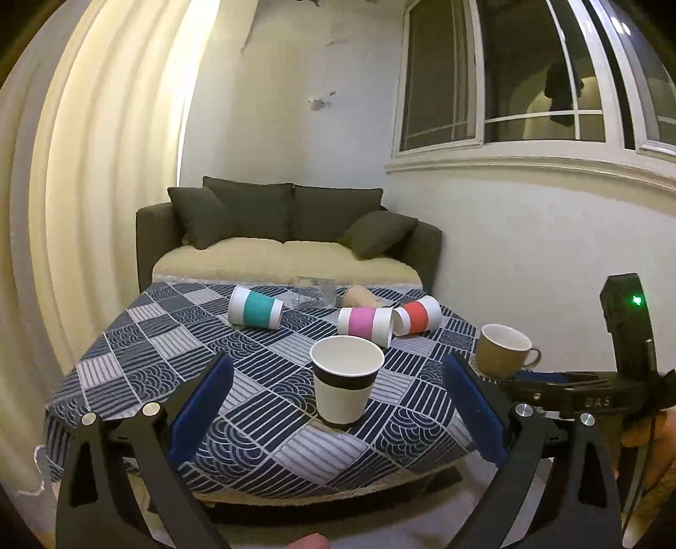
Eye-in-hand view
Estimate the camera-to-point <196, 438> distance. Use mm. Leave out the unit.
71
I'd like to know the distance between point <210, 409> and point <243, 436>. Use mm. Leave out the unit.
191
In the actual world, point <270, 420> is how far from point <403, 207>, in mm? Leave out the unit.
1417
